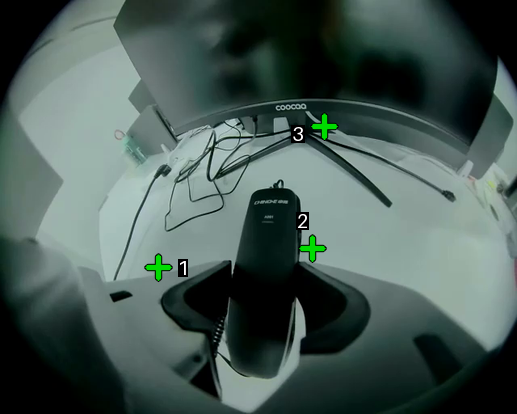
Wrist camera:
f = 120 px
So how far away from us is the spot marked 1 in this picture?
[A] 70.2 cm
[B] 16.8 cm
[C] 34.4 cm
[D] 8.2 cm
B
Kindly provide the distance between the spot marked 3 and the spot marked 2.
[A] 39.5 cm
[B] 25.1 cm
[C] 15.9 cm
B
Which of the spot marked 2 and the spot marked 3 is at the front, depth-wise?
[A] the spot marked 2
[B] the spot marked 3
A
